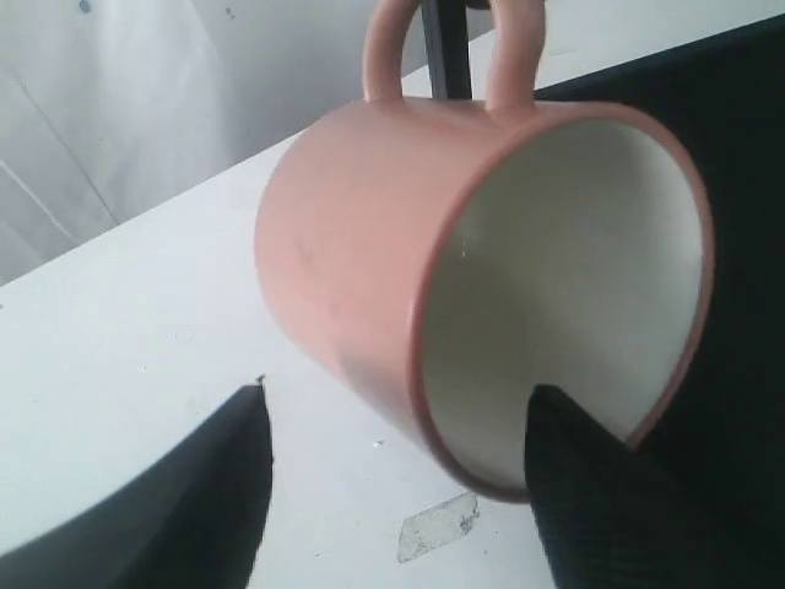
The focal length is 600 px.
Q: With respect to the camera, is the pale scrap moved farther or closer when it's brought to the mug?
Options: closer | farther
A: closer
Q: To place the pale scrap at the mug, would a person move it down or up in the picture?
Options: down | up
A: up
